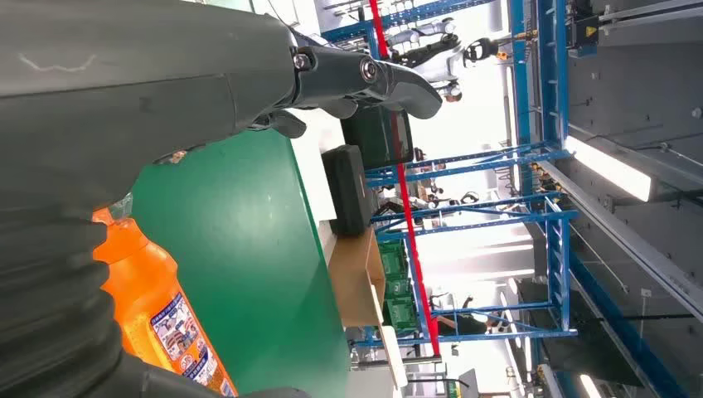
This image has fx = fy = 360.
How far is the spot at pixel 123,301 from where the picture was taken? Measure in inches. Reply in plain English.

The spot at pixel 123,301 appears at a camera distance of 11.9 inches.

